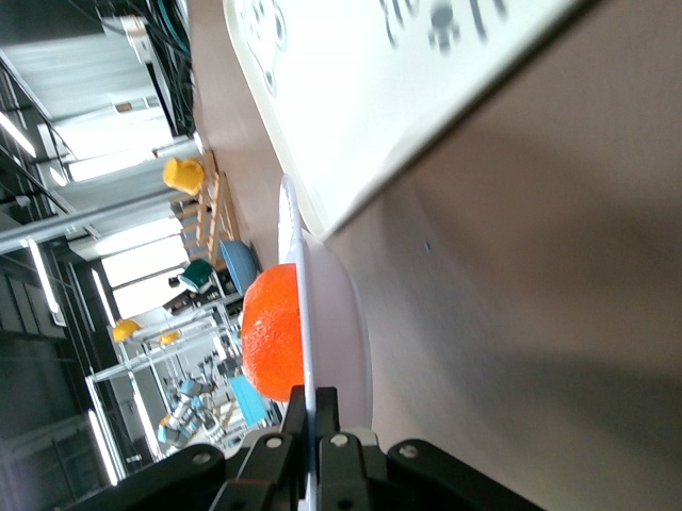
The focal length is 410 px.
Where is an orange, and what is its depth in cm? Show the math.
Location: (271, 327)
Opposite edges: (268, 269), (275, 400)
Span in pixels = √((275 - 268)² + (400 - 269)²) = 131 px
Real span ≈ 6.6 cm
Distance = focal length · real span / span in pixels = 410 · 6.6 / 131 = 20.7 cm
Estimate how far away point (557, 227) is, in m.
0.163
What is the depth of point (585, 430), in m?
0.187
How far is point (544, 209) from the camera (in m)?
0.166
